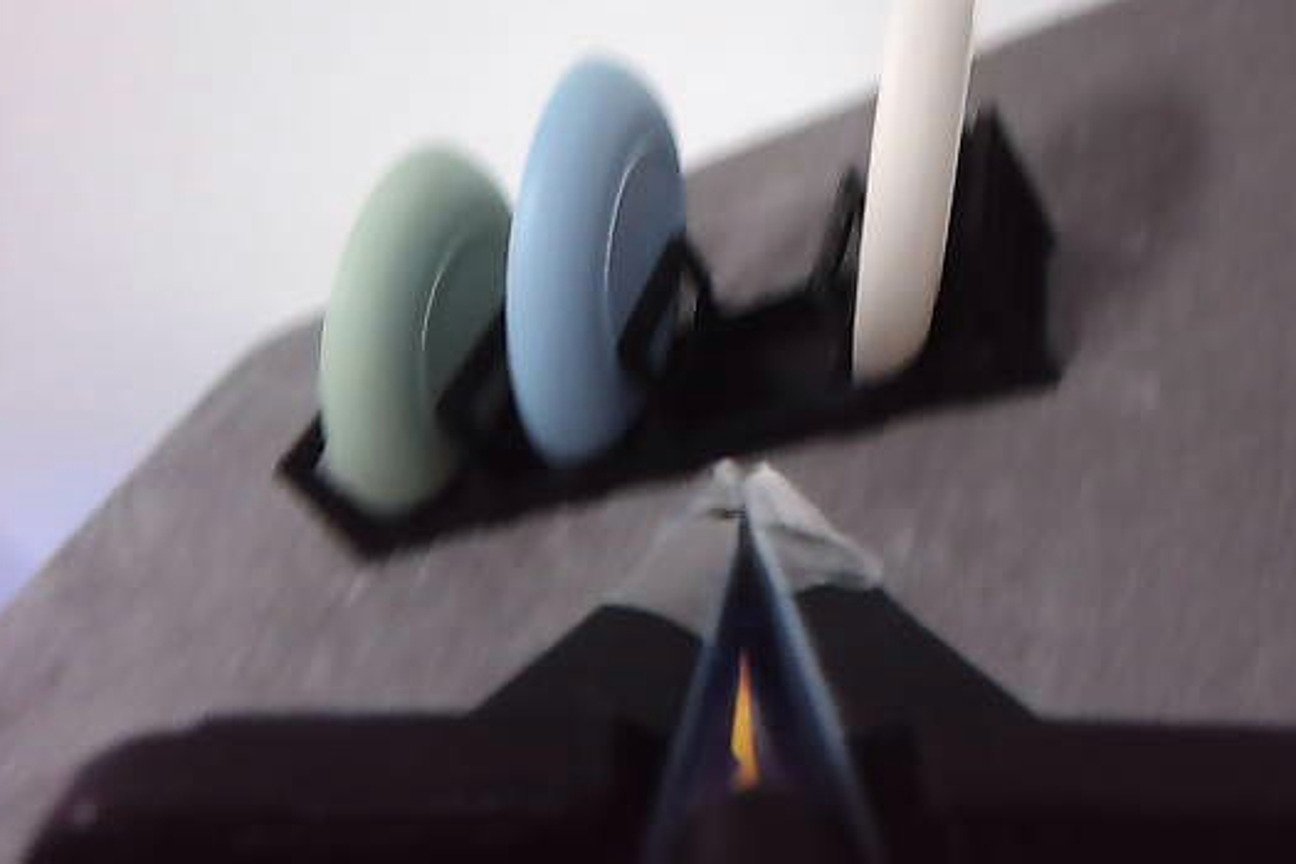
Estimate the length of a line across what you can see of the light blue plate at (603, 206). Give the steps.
Actual size ≈ 17.5 cm
Opposite edges: (543, 456), (633, 74)
Apparent size = √((633 - 543)² + (456 - 74)²) = 392 px
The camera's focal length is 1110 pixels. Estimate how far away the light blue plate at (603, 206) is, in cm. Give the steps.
Distance = focal length · actual size / apparent size = 1110 · 17.5 / 392 = 49.6 cm
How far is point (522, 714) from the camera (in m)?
0.077
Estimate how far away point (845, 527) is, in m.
0.444
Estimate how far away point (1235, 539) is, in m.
0.349
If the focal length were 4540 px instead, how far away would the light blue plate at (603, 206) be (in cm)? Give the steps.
Distance = focal length · actual size / apparent size = 4540 · 17.5 / 392 = 202.7 cm
